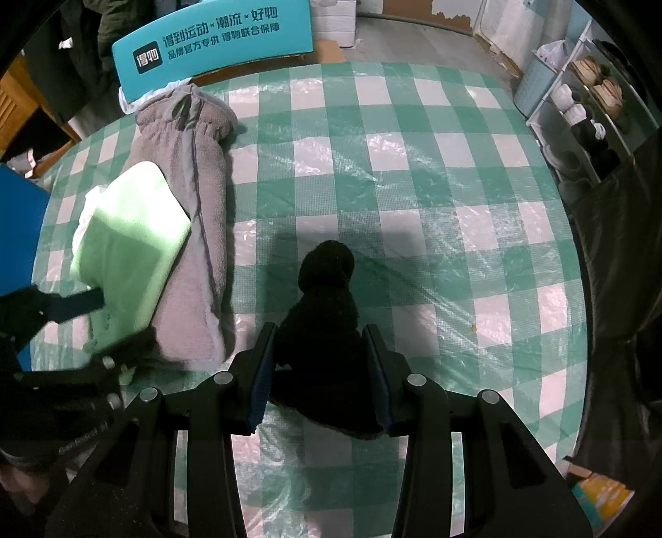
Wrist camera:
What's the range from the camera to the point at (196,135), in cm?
Approximately 14.8 centimeters.
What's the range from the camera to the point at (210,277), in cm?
Approximately 14.6 centimeters.
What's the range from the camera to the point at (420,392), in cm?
Approximately 6.8 centimeters.
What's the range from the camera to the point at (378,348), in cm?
Approximately 9.4 centimeters.
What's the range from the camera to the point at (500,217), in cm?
Approximately 15.9 centimeters.
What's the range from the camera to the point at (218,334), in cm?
Approximately 14.2 centimeters.
